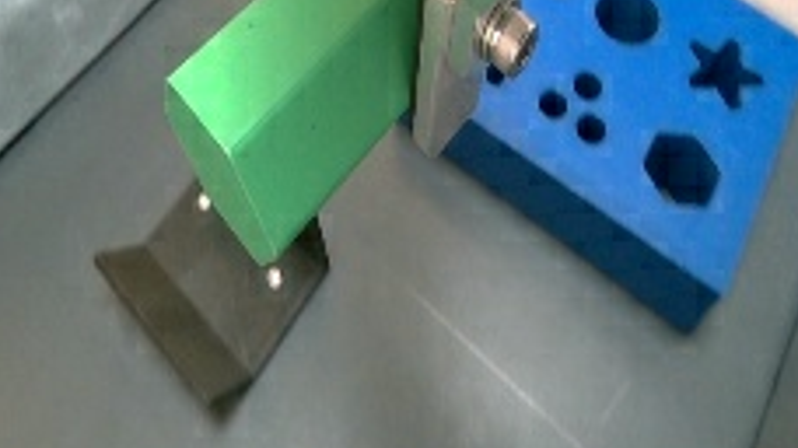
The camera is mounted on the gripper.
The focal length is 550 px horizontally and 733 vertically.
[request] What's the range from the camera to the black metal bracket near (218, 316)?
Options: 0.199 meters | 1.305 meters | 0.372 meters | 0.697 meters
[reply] 0.372 meters
